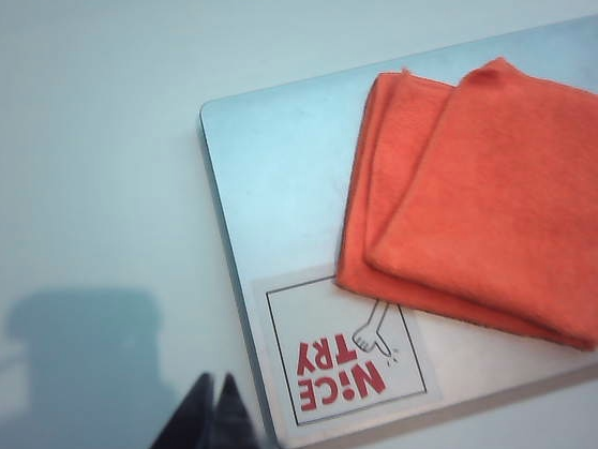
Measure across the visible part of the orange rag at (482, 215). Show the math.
Actual size ≈ 16.8 cm
Edges: (464, 319), (509, 65)
Size in pixels = √((509 − 464)² + (319 − 65)²) = 258 px
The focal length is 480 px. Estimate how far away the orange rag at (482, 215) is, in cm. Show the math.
Depth = focal length × actual size / size in pixels = 480 × 16.8 / 258 = 31.3 cm
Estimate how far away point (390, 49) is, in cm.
37.7
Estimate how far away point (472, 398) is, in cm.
27.7
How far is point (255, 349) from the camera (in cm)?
28.5
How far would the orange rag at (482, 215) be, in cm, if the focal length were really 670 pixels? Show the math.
Depth = focal length × actual size / size in pixels = 670 × 16.8 / 258 = 43.6 cm
